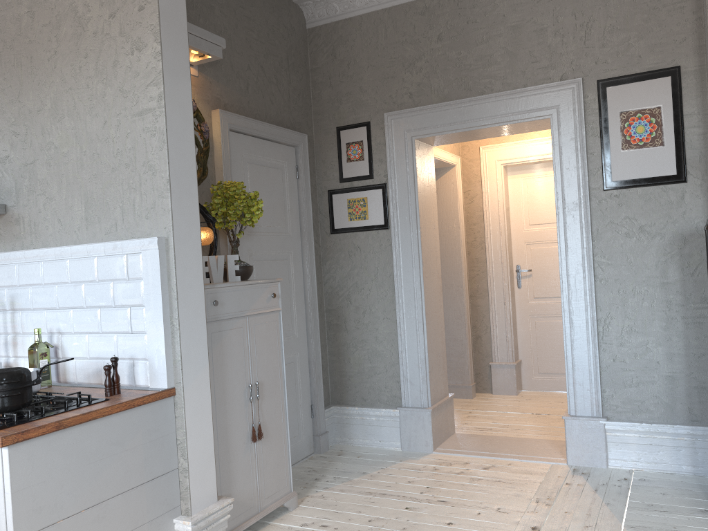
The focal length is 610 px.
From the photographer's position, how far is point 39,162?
9.96 feet

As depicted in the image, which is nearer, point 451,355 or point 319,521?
point 319,521

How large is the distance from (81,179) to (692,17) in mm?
3416

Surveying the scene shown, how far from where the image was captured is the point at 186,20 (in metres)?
2.81

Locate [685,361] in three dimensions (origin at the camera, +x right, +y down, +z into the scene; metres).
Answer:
(1.78, 0.56, 3.58)

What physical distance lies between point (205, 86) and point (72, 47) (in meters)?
0.81

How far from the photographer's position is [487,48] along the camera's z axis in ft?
13.2

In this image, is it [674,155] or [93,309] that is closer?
[93,309]

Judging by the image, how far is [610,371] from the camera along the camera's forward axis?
12.3ft

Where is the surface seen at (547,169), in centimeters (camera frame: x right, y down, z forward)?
(159, -91, 582)

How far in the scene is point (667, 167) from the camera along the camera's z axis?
3583 mm

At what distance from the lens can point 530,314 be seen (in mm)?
5934

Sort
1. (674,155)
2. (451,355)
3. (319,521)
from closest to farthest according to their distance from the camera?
(319,521)
(674,155)
(451,355)

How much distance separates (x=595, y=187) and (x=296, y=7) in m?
2.52

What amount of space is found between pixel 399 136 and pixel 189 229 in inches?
78.3

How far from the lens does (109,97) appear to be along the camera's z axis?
2.81m

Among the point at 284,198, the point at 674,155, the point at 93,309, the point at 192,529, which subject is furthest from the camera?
the point at 284,198

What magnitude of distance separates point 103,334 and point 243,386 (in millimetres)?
714

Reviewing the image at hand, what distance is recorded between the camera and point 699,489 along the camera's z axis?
3.34 m

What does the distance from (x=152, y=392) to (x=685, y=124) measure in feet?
10.5

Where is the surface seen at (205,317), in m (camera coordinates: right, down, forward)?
(-0.81, 0.24, 2.82)

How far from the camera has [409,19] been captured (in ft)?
14.0
